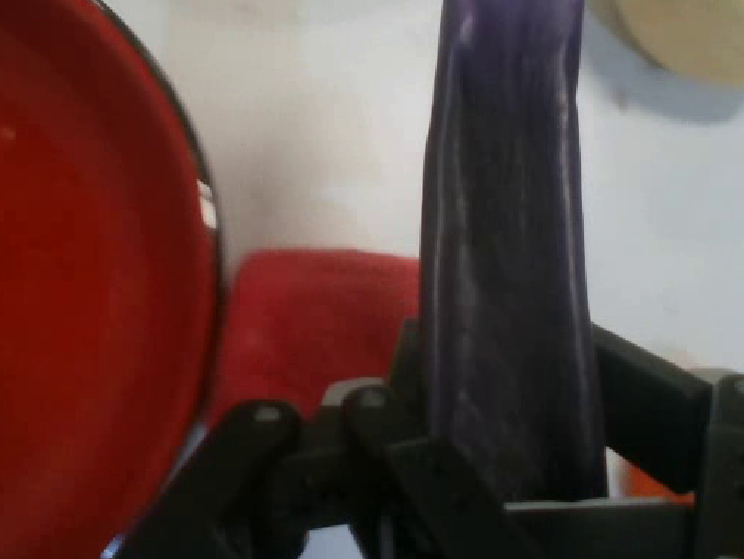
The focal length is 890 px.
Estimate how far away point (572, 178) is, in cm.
15.6
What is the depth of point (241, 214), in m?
0.306
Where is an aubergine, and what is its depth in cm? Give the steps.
Location: (512, 380)
Opposite edges: (424, 181), (580, 176)
Apparent size = sqrt((580 - 424)^2 + (181 - 176)^2) = 156 px
True size ≈ 2.7 cm
Depth = focal length * true size / apparent size = 890 * 2.7 / 156 = 15.4 cm
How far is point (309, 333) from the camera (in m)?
0.243
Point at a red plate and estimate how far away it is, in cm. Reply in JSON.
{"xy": [41, 280], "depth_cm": 28.4}
